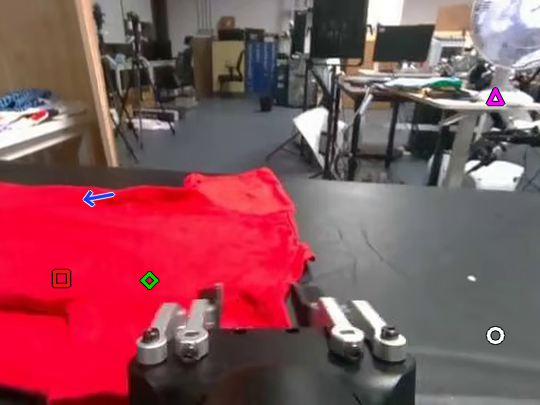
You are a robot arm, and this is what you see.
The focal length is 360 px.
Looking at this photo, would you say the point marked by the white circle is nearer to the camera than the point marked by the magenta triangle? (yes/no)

yes

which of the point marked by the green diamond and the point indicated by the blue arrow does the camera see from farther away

the point indicated by the blue arrow

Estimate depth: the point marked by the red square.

32.0 centimetres

